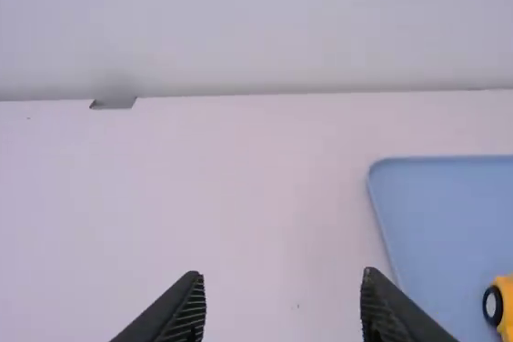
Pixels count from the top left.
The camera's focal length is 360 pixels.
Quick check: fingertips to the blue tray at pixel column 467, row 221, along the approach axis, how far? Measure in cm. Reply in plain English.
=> 22.6 centimetres forward.
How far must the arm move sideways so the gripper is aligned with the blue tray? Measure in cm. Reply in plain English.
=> Looks like 18.8 centimetres right.
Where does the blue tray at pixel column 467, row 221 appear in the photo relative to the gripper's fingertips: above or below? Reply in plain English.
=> In the photo, the blue tray at pixel column 467, row 221 is above the gripper's fingertips.
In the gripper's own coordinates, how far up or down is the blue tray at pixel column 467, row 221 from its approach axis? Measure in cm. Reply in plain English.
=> It's 14.2 centimetres down in the gripper's frame.
